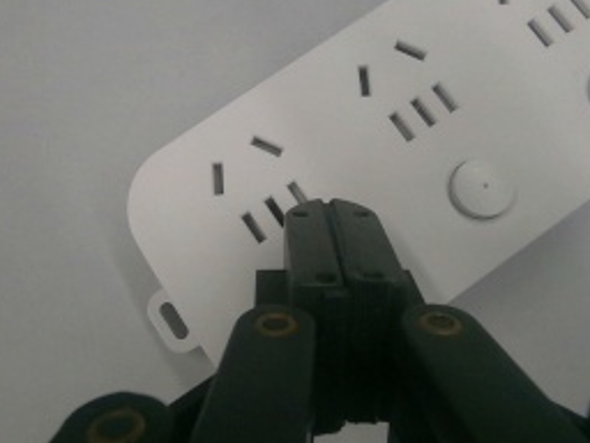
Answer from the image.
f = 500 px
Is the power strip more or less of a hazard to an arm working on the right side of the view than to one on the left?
More

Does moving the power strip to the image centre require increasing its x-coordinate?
No

